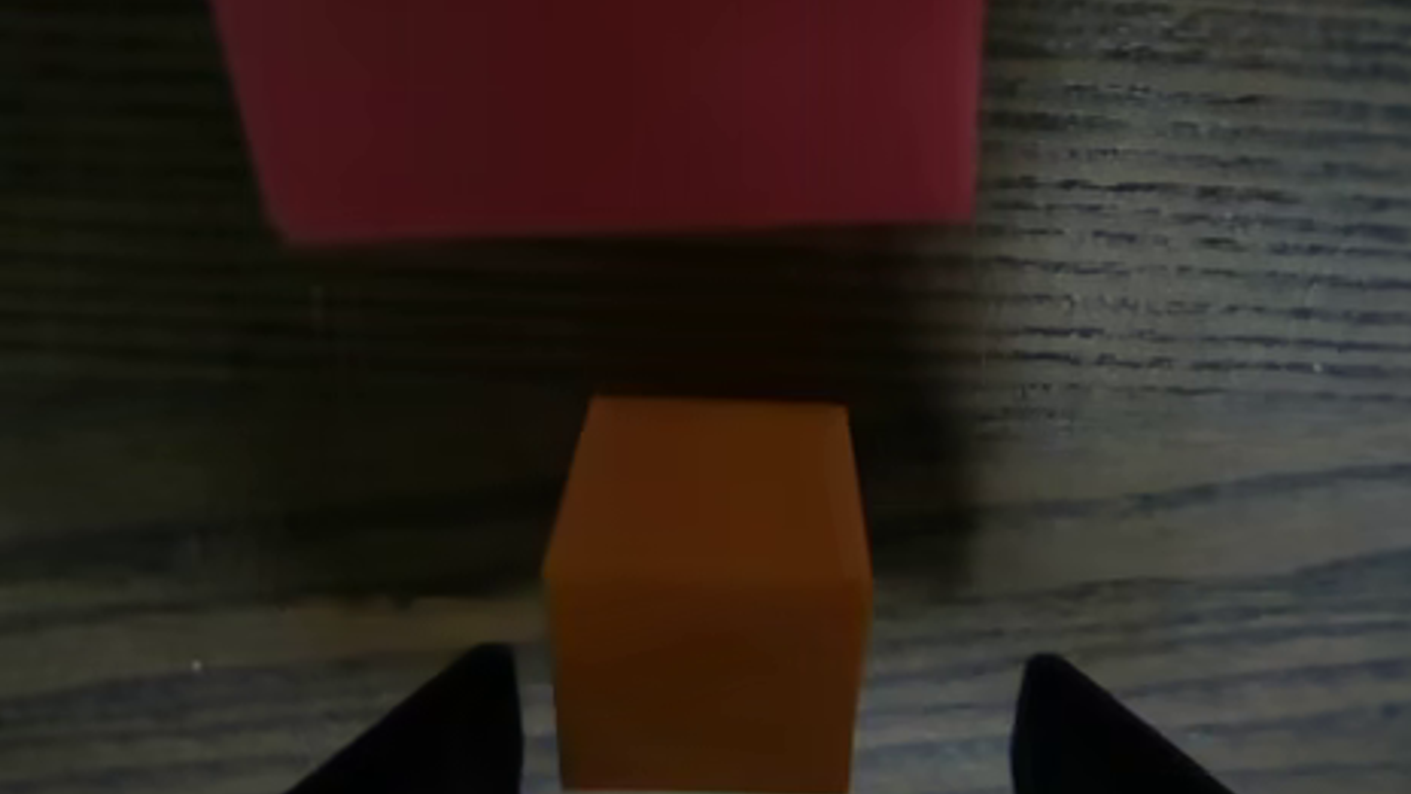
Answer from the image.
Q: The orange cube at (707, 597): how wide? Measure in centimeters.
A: 2.5 centimeters
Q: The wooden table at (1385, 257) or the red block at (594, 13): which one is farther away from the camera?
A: The wooden table
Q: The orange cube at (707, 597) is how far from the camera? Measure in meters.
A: 0.075 meters
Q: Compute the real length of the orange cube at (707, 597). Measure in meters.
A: 0.035 meters
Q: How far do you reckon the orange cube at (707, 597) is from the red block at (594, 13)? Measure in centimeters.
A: 4.4 centimeters
